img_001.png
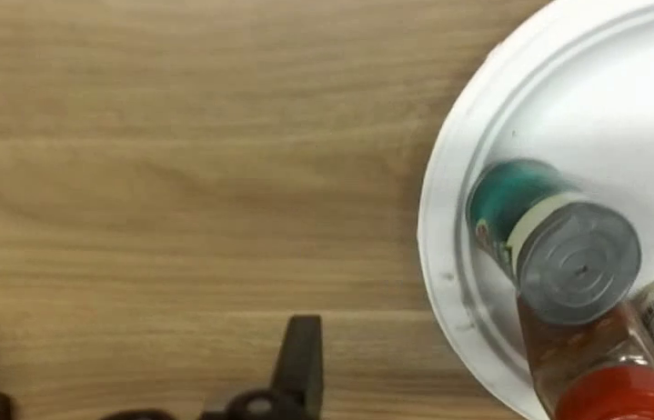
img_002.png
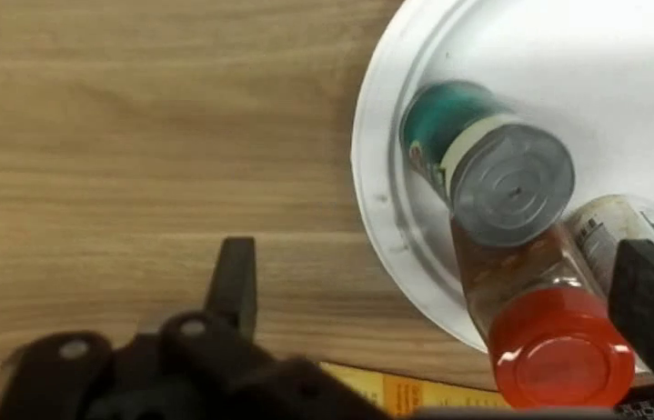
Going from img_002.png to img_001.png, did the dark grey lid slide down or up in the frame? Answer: Down.
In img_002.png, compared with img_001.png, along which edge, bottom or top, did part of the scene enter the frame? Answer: Bottom.
